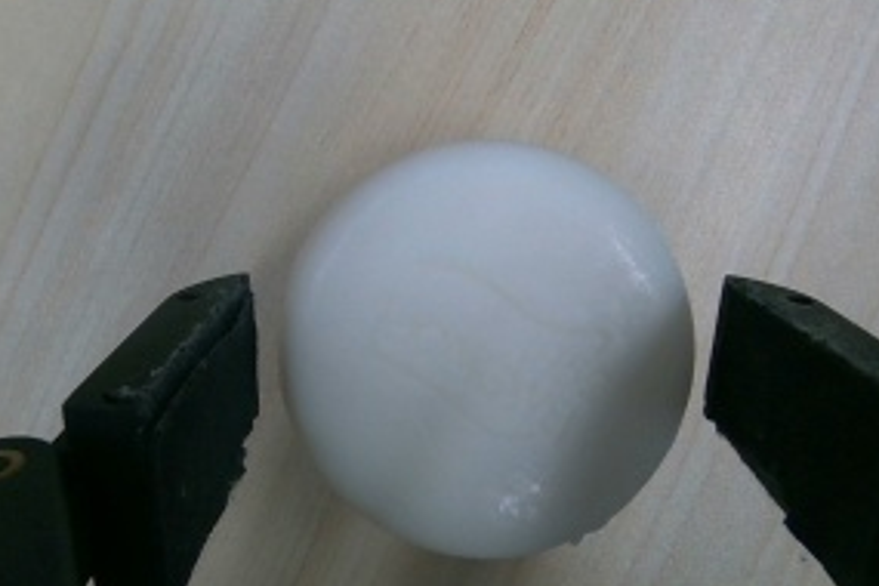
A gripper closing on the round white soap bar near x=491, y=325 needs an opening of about 5.2cm.
